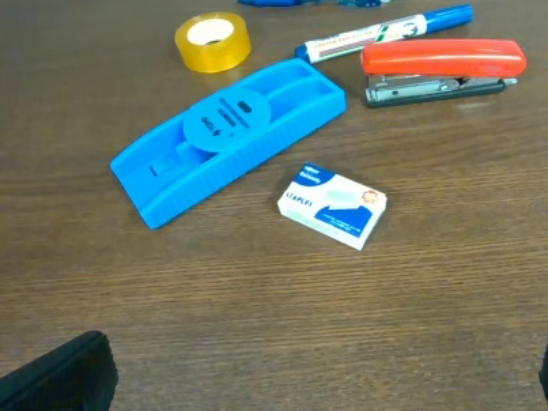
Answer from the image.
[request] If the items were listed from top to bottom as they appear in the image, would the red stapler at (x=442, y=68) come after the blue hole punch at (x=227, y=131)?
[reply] no
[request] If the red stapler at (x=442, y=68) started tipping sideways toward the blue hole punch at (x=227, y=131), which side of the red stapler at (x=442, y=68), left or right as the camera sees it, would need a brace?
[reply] left
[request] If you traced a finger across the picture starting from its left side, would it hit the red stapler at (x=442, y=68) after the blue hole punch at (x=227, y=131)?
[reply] yes
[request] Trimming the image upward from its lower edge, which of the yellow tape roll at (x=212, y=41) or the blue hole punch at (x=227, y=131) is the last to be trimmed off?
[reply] the yellow tape roll
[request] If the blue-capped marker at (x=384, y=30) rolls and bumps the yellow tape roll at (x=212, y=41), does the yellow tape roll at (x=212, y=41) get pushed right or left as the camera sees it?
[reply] left
